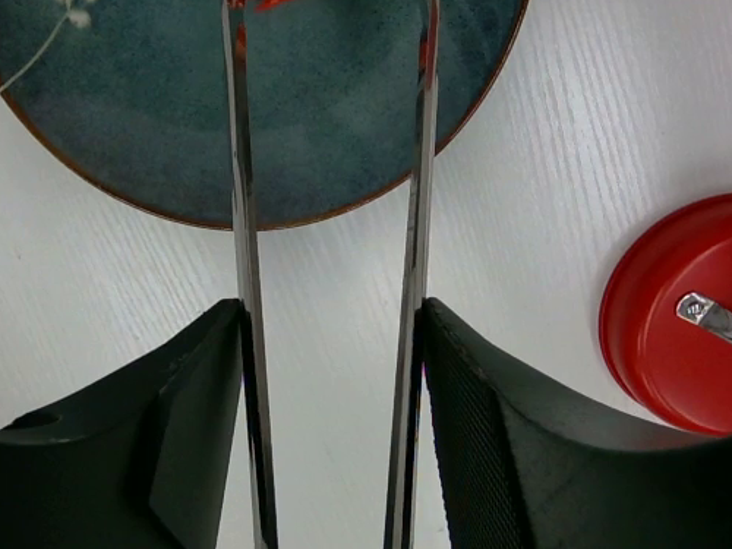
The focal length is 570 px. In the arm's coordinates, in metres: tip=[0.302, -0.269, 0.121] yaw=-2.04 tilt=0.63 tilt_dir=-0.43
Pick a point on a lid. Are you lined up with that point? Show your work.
Lid: at (719, 249)
Where the gripper would land, going straight down: (339, 226)
Offset right in the picture ~ 0.150 m
Offset up in the picture ~ -0.005 m
Picture right, in the arm's axes = (cos(yaw), sin(yaw)) = (cos(-2.04), sin(-2.04)) = (-0.452, -0.892)
Picture up, in the arm's axes = (-sin(yaw), cos(yaw)) = (0.892, -0.452)
Move = offset right * picture right + offset up * picture up = 0.150 * (-0.452, -0.892) + (-0.005) * (0.892, -0.452) = (-0.072, -0.132) m
Goal = tip + move = (0.302, -0.269) + (-0.072, -0.132) = (0.230, -0.401) m
Length of the move = sqrt((-0.072)**2 + (-0.132)**2) = 0.150 m
Lined up (within 0.02 m)? 0.150 >= 0.02, so no
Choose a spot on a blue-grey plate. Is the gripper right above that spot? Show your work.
Blue-grey plate: at (120, 85)
Where the gripper would land, going straight down: (339, 226)
Offset right in the picture ~ -0.087 m
Offset up in the picture ~ 0.060 m
Picture right, in the arm's axes = (cos(yaw), sin(yaw)) = (cos(-2.04), sin(-2.04)) = (-0.452, -0.892)
Picture up, in the arm's axes = (-sin(yaw), cos(yaw)) = (0.892, -0.452)
Move = offset right * picture right + offset up * picture up = -0.087 * (-0.452, -0.892) + 0.060 * (0.892, -0.452) = (0.093, 0.050) m
Goal = tip + move = (0.302, -0.269) + (0.093, 0.050) = (0.395, -0.219) m
Length of the move = sqrt(0.093**2 + 0.050**2) = 0.106 m
Lined up (within 0.02 m)? 0.106 >= 0.02, so no
